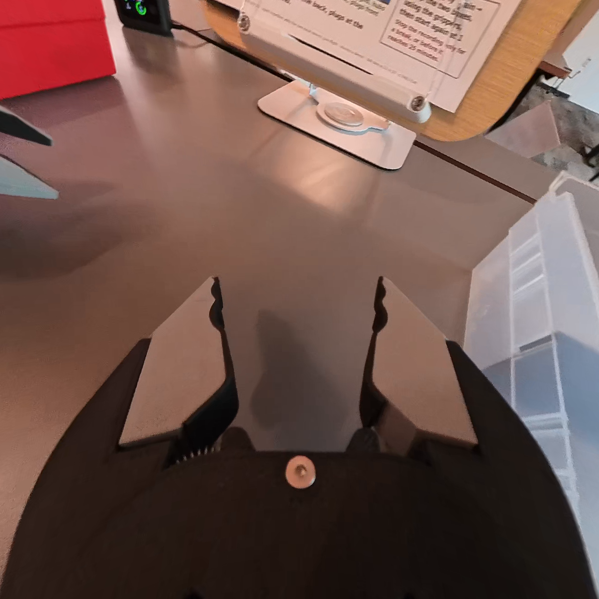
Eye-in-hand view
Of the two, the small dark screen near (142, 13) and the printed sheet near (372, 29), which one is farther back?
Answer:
The small dark screen
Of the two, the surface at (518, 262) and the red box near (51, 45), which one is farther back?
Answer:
The red box near (51, 45)
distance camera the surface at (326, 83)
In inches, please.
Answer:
10.4 inches
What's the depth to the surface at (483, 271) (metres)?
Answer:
0.243 metres
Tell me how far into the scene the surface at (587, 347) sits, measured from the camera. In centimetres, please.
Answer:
11.3 centimetres
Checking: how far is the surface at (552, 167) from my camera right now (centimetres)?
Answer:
261.9 centimetres
